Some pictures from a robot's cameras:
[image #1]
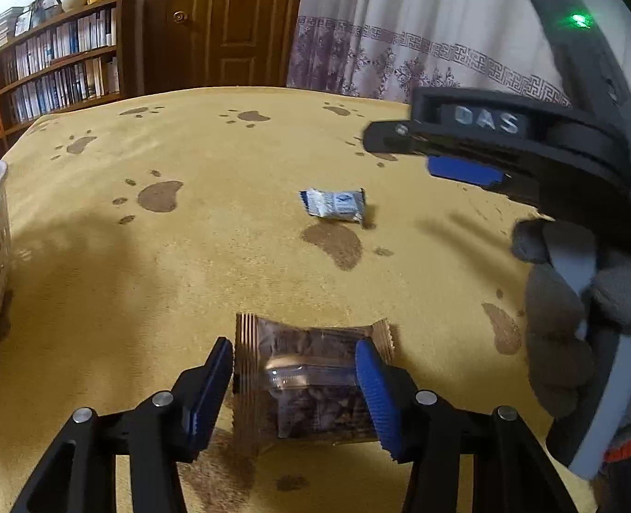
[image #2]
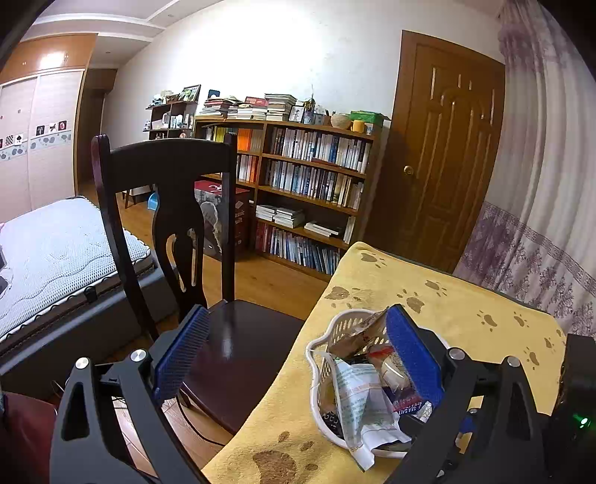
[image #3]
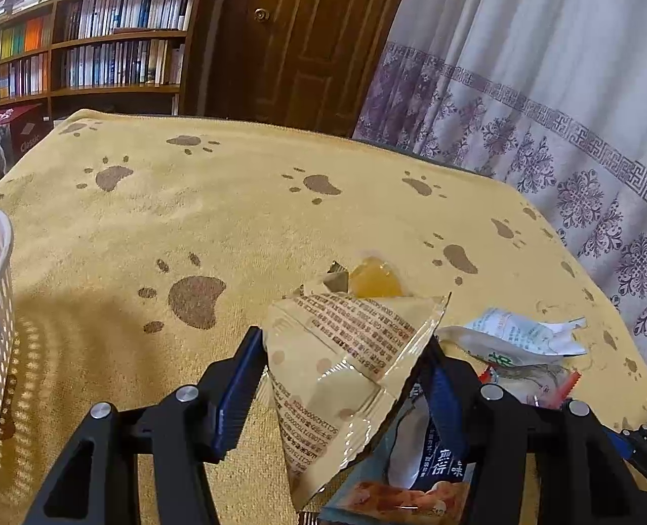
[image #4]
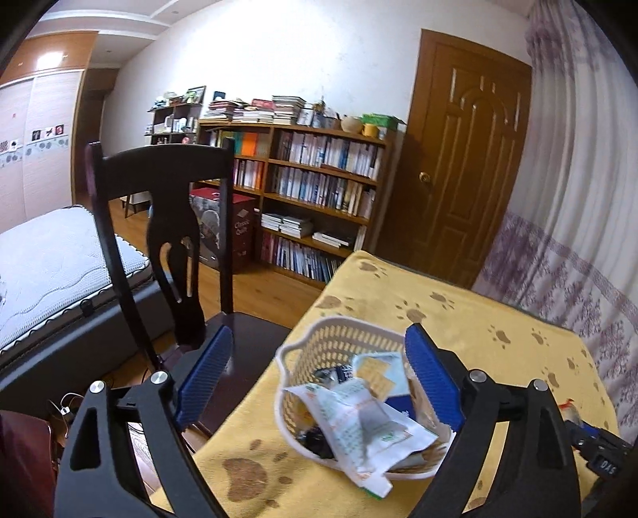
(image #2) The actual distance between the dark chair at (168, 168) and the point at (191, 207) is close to 126 mm.
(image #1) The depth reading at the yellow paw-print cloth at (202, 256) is 168 mm.
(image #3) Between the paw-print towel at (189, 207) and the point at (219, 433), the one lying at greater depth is the paw-print towel at (189, 207).
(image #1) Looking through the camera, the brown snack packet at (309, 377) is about 113 mm away.
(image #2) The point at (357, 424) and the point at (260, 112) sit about 1834 mm from each other.
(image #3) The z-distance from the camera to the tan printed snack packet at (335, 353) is 98 mm.
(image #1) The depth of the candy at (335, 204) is 207 mm.
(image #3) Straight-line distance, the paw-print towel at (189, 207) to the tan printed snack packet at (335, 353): 211 mm.
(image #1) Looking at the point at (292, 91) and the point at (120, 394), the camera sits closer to the point at (120, 394).
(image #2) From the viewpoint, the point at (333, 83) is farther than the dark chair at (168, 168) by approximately 1001 mm.
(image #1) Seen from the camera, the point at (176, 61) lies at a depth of 1128 mm.
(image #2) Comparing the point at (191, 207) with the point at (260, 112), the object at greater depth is the point at (260, 112).
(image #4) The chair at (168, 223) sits 490 mm from the camera.
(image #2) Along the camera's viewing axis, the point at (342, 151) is 1454 mm out.
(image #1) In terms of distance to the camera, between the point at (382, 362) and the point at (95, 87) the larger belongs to the point at (95, 87).
